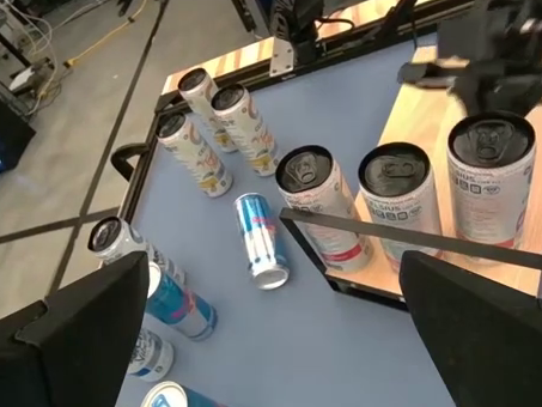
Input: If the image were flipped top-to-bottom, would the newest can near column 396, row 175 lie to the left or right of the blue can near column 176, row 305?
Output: Right
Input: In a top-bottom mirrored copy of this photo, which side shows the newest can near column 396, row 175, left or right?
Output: Right
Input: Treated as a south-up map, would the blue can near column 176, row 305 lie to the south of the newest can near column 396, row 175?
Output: No
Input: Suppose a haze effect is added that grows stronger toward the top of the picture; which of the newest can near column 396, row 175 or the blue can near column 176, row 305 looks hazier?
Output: The newest can
